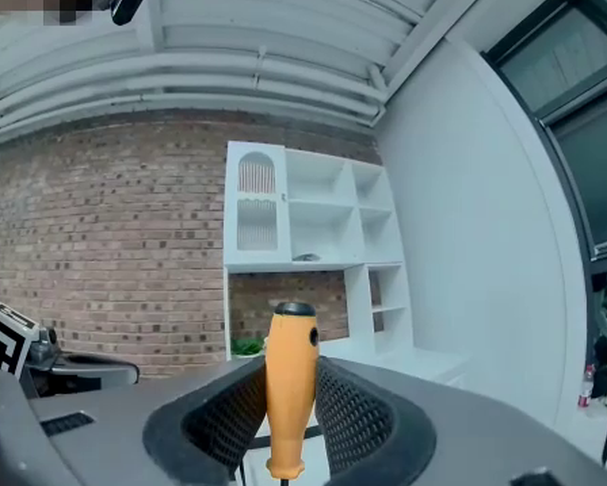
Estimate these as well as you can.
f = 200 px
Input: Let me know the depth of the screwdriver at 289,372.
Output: 92 millimetres
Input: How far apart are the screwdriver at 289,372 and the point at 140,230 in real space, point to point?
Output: 1305 millimetres
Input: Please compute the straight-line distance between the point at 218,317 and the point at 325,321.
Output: 639 millimetres
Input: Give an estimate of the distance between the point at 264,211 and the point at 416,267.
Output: 1096 millimetres
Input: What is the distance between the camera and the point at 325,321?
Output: 1207 millimetres
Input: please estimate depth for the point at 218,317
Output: 1017 millimetres
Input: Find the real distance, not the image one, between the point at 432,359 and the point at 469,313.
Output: 396 millimetres
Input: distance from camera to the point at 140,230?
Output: 990 millimetres
